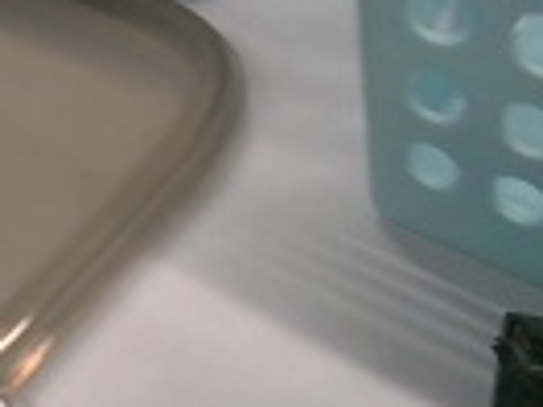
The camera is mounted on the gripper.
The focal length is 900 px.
Query: Looking at this photo, what's the depth of the point at [409, 265]? I need it in cm. Digits only.
Result: 16.7
Query: How far away does the point at [355, 108] sit from the point where this was shot? I need it in cm. Digits only.
Result: 19.4
Query: From where the camera stands, is the point at [257, 199] or the point at [281, 380] closer?
Result: point at [281, 380]
Query: How much distance separates the camera from the point at [183, 219]? I need it in cm. Digits only.
Result: 17.9
Query: Find the depth of the point at [170, 51]. I need it in cm. Digits only.
Result: 20.4
Query: Tell me the distance from the viewpoint to the point at [47, 265]. I need it in cm. Digits only.
Result: 17.2
